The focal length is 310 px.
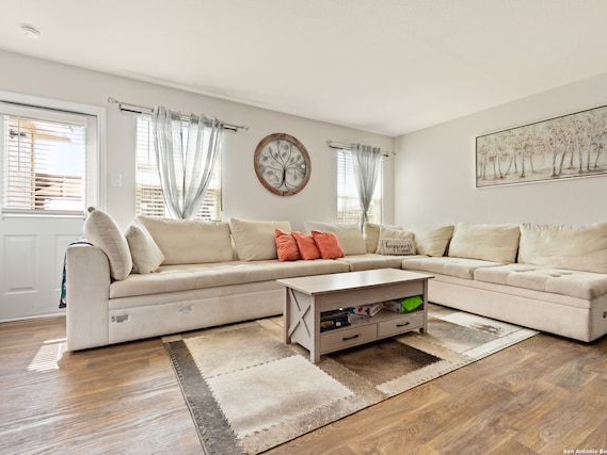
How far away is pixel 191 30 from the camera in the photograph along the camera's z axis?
2.43 m

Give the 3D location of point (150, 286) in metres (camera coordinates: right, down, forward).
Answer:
(-1.14, 0.44, 2.38)

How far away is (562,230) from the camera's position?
301 cm

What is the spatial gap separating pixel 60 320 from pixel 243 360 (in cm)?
203

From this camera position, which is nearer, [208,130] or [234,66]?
[234,66]

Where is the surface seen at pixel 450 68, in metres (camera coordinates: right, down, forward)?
(1.40, -1.51, 2.92)

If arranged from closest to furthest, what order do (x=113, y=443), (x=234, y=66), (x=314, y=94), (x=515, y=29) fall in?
(x=113, y=443), (x=515, y=29), (x=234, y=66), (x=314, y=94)

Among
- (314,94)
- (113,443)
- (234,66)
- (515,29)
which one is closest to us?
(113,443)

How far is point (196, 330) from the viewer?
8.52ft

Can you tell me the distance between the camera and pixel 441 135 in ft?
14.8

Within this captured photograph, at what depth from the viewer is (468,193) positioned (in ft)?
13.7

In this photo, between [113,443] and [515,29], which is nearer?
[113,443]

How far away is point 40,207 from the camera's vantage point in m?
2.99

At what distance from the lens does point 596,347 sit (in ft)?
7.22

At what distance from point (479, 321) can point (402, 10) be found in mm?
2622

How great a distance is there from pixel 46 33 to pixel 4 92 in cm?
73

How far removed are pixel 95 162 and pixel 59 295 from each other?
1329mm

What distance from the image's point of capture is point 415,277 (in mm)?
2411

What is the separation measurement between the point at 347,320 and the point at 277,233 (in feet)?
5.51

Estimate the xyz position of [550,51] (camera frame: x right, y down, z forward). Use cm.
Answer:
(210, -149, 258)

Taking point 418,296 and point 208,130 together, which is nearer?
point 418,296

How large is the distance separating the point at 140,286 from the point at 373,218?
3751 millimetres

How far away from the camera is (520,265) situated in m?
3.08
